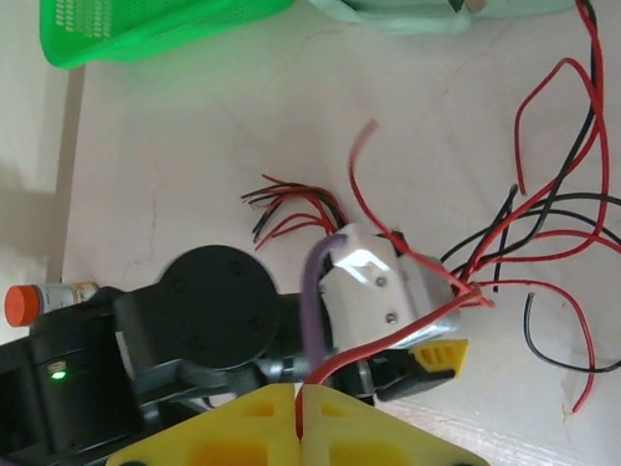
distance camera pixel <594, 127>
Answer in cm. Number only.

34.8

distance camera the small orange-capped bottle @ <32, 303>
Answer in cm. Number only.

58.0

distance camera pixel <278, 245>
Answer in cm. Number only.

49.8

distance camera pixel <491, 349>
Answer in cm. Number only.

38.1

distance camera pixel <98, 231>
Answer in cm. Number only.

67.3

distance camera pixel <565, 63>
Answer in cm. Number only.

36.0

